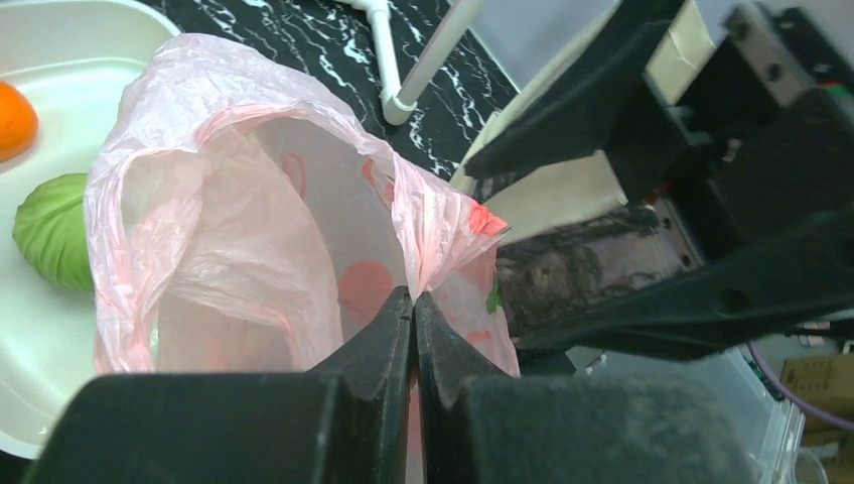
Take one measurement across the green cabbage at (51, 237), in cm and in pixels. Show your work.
True size: about 8.0 cm
Opposite edges: (48, 180), (54, 283)
Size in pixels = sqrt((54 - 48)^2 + (283 - 180)^2) = 103 px
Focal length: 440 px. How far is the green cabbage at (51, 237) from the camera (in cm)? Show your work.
Distance from the camera = focal length * true size / size in pixels = 440 * 8.0 / 103 = 34.2 cm
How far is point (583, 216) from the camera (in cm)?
31.4
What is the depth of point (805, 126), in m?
0.130
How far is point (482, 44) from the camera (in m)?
0.768
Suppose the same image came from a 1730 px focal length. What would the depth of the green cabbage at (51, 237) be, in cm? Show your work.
Distance from the camera = focal length * true size / size in pixels = 1730 * 8.0 / 103 = 134.4 cm
